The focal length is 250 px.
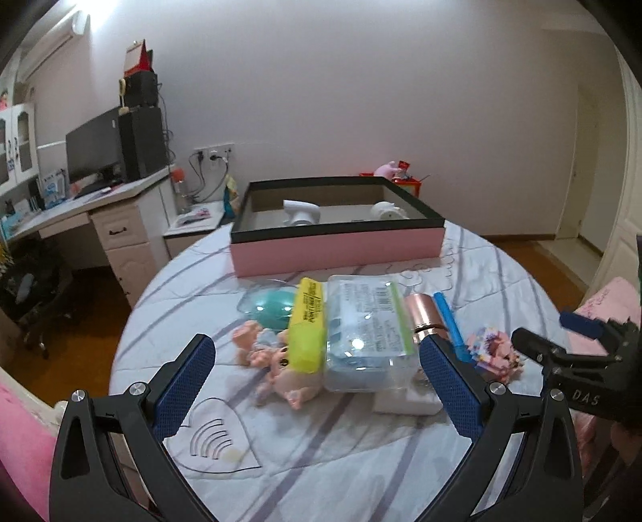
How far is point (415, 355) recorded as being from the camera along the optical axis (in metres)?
0.14

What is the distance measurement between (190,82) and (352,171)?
3.687ft

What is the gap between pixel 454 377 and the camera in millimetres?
73

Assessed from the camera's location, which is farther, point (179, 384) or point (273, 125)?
point (273, 125)

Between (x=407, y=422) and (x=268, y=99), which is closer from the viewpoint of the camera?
(x=407, y=422)

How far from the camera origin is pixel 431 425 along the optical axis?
13.3 cm

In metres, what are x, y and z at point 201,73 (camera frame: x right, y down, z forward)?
(-0.636, -1.065, 0.964)

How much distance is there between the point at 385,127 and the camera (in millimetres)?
1287

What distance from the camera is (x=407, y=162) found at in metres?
1.42

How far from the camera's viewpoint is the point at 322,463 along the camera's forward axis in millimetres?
118

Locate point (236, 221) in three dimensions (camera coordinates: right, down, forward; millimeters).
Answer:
(-102, -56, 308)

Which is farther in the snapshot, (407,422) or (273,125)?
(273,125)

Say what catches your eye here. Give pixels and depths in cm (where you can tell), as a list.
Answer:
- doll (281, 361): 16.1 cm
- pink box (337, 251): 29.6 cm
- clear packet (367, 329)
- yellow pack (307, 325): 16.2 cm
- green ball case (269, 309): 20.4 cm

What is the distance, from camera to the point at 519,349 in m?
0.13

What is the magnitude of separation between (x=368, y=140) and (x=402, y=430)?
1489 mm

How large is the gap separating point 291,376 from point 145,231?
1.07 meters

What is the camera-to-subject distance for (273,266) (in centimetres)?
29.4

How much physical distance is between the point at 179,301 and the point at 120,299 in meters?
1.57
